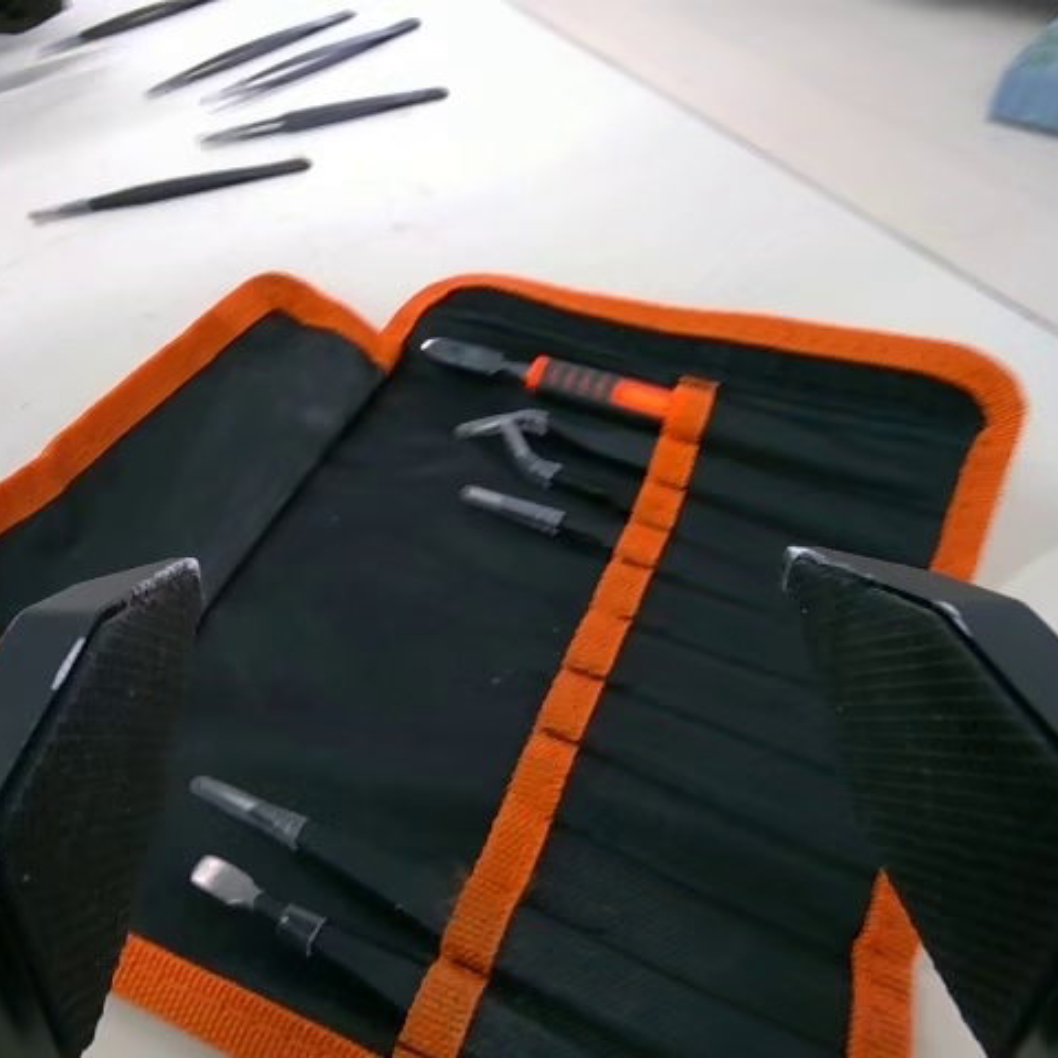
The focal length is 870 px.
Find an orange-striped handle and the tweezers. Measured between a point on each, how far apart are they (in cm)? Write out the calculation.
Orange-striped handle: pixel (591, 386), depth ≈ 23.0 cm
Tweezers: pixel (307, 65), depth ≈ 40.7 cm
Offset in the image plane ≈ 20.5 cm
Depth offset = 40.7 - 23.0 = 17.7 cm
Straight-line distance = sqrt(offset in the image plane^2 + depth offset^2) = sqrt(20.5^2 + 17.7^2) = 27.1 cm
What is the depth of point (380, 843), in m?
0.16
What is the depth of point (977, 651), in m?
0.07
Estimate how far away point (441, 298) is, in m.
0.27
